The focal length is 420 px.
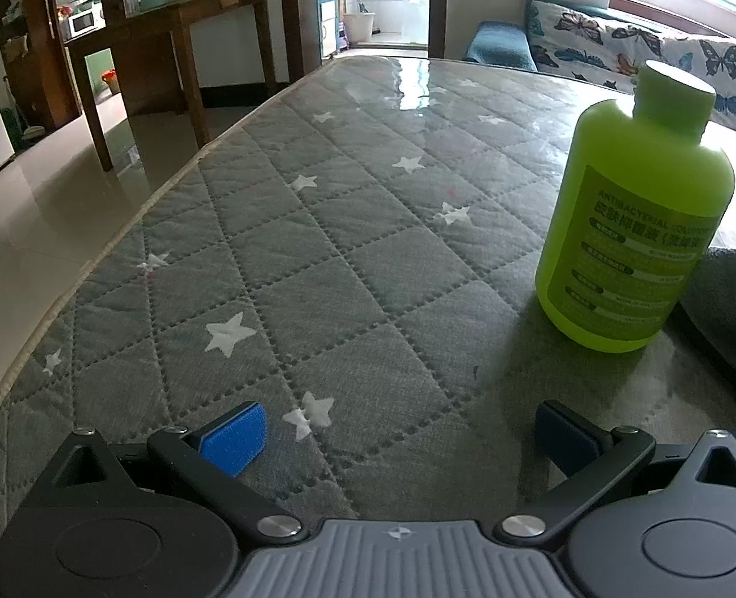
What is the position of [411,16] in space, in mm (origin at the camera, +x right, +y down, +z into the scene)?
(331, -2507, 3135)

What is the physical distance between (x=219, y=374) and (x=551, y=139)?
31.4 cm

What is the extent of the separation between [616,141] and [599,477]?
0.340 ft

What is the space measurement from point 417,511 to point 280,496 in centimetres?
4.6

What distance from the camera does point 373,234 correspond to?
23.0cm

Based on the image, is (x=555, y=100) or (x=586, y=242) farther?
(x=555, y=100)

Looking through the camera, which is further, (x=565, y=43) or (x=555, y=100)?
(x=565, y=43)

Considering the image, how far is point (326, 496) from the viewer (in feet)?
0.428

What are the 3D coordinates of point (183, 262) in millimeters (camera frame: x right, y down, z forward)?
(-107, -21, 227)

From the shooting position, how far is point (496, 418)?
147 mm

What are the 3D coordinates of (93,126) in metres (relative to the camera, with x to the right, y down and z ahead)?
(-1.404, -0.870, 1.679)

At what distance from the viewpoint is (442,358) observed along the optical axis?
0.169 m

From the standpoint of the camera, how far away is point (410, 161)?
0.956 feet

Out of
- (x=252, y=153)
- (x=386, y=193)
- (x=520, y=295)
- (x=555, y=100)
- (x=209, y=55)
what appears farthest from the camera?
(x=209, y=55)

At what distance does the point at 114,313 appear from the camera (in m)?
0.201

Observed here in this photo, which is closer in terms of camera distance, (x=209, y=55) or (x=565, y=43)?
(x=565, y=43)

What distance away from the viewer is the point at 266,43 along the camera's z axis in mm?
1928

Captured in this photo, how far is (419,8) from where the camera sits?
2966 mm

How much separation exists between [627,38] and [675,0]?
3.251ft

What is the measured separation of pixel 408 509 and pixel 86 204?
84.37 inches

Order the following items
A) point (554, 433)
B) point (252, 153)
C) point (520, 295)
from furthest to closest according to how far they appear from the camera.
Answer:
point (252, 153) → point (520, 295) → point (554, 433)

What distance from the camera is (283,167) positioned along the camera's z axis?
297mm

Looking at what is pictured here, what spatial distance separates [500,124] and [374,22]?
13.024 ft
